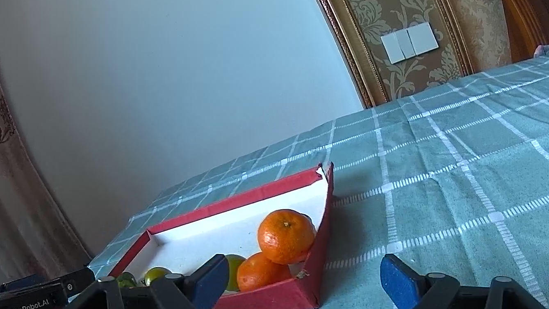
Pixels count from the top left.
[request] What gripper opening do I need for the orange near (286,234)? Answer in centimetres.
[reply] 4.2 cm
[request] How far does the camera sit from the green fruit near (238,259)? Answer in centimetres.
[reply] 26.9 cm
